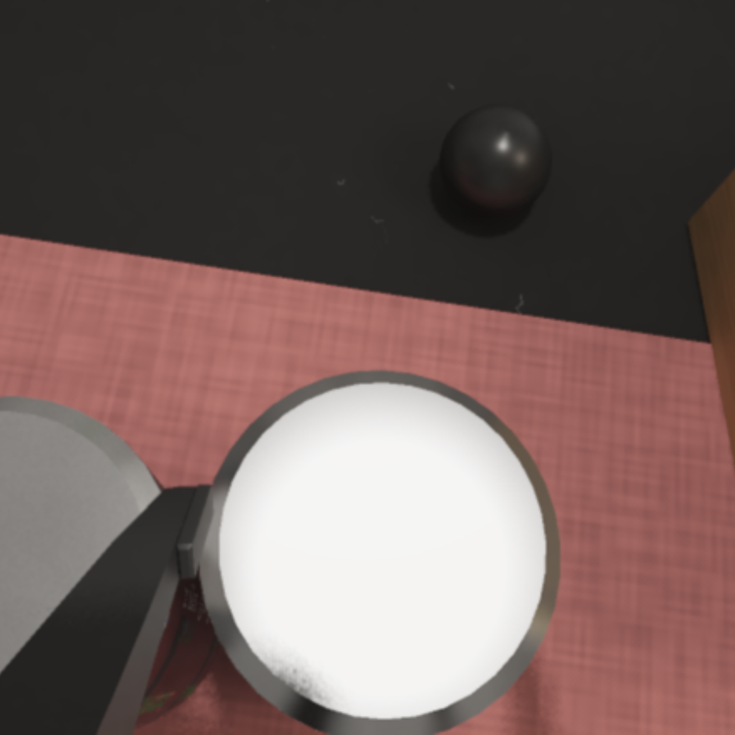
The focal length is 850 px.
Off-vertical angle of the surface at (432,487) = 90°
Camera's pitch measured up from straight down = 19°
